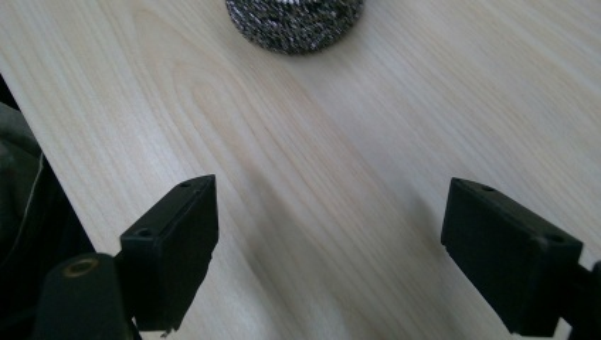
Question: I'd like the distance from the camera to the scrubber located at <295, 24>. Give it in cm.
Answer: 12.2 cm

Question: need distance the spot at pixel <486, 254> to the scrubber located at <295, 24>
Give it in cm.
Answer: 10.3 cm

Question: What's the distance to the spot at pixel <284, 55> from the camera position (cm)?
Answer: 13.1 cm

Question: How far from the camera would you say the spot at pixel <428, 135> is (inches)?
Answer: 4.6 in

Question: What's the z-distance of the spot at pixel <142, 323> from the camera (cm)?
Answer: 6.5 cm

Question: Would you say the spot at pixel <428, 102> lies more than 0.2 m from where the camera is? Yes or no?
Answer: no

